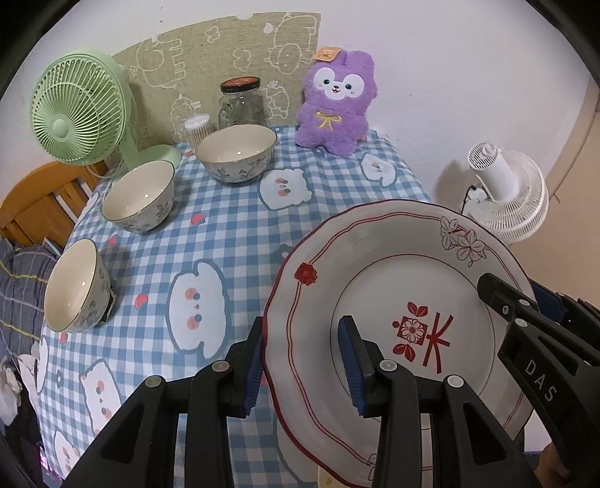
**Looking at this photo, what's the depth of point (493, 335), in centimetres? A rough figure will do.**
approximately 11 cm

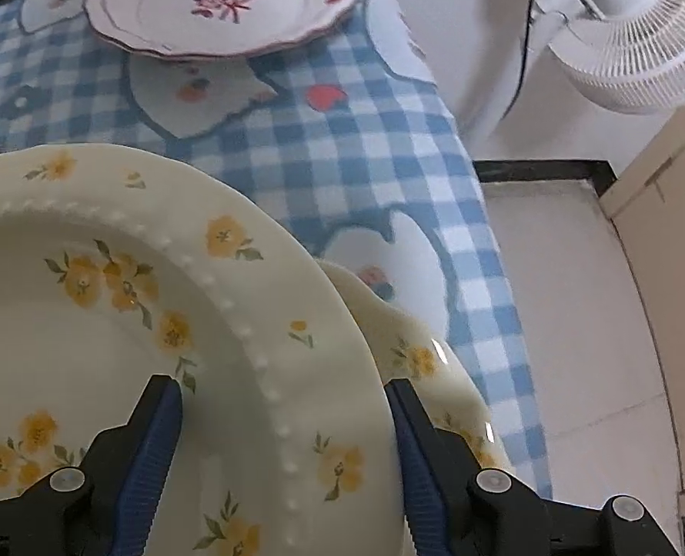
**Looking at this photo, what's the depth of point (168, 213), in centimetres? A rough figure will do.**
approximately 12 cm

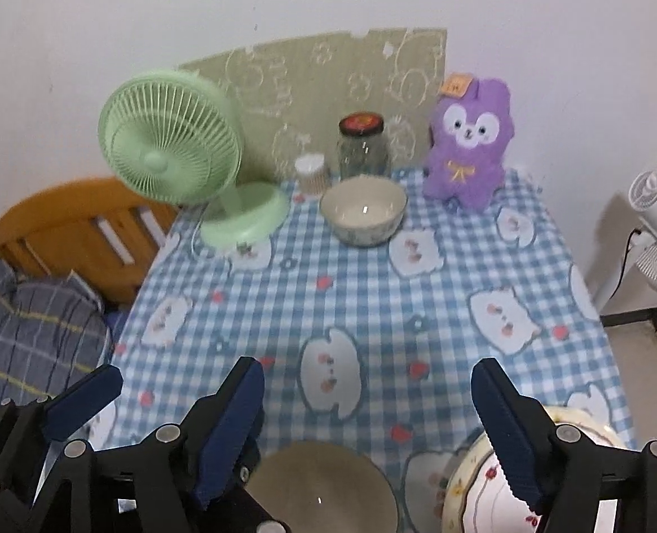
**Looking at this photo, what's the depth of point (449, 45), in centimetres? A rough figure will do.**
approximately 45 cm

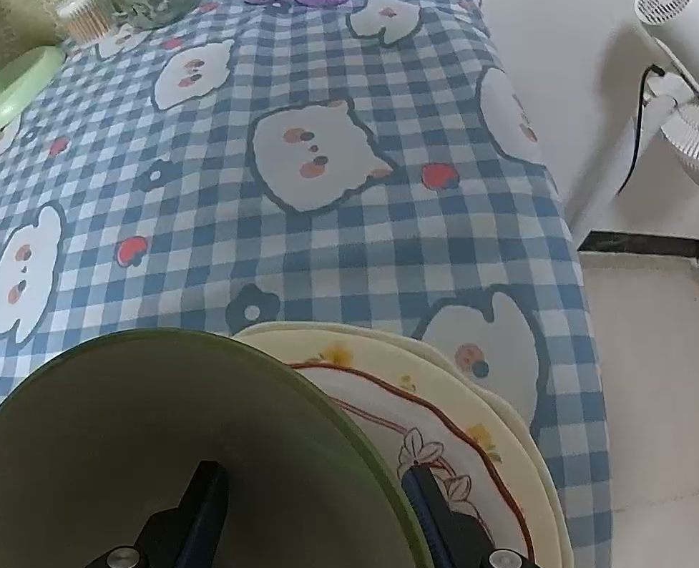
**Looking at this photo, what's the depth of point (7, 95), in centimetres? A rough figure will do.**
approximately 38 cm

